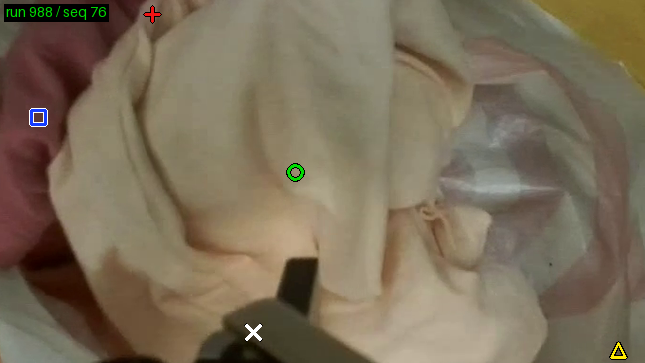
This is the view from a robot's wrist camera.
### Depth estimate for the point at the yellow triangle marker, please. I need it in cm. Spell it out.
Thirty-one centimetres

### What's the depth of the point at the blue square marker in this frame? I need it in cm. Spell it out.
Twenty-four centimetres

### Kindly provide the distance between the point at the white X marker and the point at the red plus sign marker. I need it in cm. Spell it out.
Sixteen centimetres

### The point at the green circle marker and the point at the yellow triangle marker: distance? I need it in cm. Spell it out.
Nineteen centimetres

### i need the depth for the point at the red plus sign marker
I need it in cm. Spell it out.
Twenty-four centimetres

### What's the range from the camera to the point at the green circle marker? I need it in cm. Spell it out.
Twenty-two centimetres

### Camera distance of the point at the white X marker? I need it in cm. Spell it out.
Eleven centimetres

